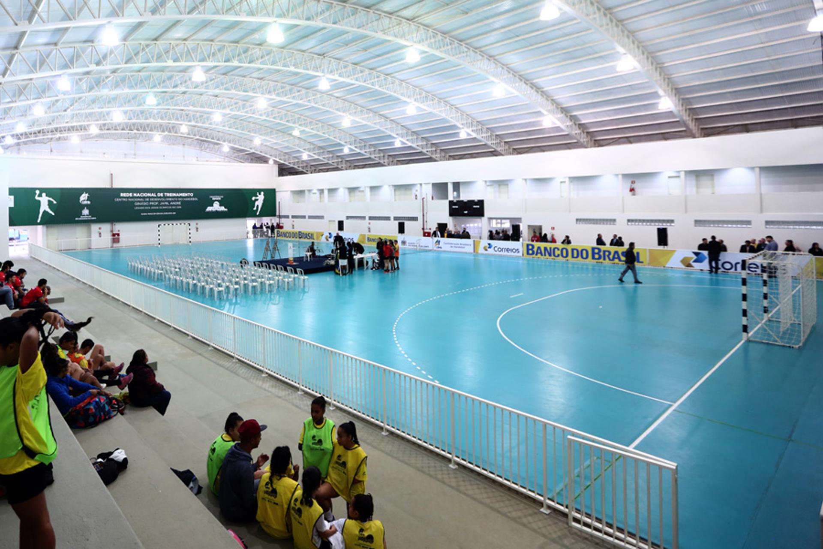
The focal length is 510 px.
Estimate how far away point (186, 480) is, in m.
5.355
